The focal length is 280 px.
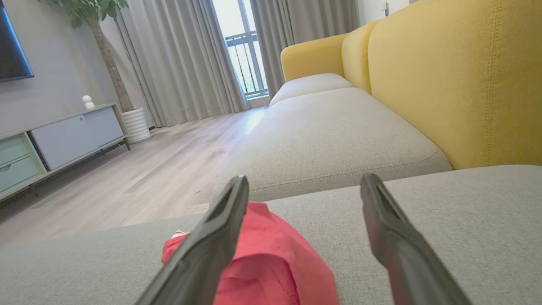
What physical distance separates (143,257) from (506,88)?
24.83 inches

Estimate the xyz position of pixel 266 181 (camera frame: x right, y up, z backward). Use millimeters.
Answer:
(-8, -66, -623)

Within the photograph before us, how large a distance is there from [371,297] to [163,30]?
403.2 centimetres

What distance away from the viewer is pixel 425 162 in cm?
55.7

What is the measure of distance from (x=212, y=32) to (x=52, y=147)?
217.7 cm

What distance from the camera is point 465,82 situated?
0.502m

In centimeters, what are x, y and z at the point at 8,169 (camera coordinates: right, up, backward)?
(-168.7, -11.4, -189.7)

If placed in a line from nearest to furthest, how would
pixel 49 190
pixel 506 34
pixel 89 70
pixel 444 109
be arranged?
pixel 506 34, pixel 444 109, pixel 49 190, pixel 89 70

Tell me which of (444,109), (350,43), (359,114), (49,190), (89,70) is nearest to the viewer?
(444,109)

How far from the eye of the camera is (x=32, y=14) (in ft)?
8.642

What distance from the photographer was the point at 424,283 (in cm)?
6.0

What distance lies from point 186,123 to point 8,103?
1.771m

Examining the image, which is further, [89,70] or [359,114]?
[89,70]

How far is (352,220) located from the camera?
33.5cm

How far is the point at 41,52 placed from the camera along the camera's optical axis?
8.705 ft

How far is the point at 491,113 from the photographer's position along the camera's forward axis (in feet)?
1.531

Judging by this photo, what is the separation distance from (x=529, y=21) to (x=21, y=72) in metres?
3.128

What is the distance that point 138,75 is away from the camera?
151.03 inches

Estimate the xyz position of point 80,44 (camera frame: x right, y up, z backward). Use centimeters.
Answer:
(-197.1, 112.6, -308.2)

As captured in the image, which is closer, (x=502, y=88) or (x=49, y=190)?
(x=502, y=88)

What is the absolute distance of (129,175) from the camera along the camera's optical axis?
2.143 meters

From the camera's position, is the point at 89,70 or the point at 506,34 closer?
the point at 506,34

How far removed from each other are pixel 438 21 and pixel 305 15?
9.962 ft
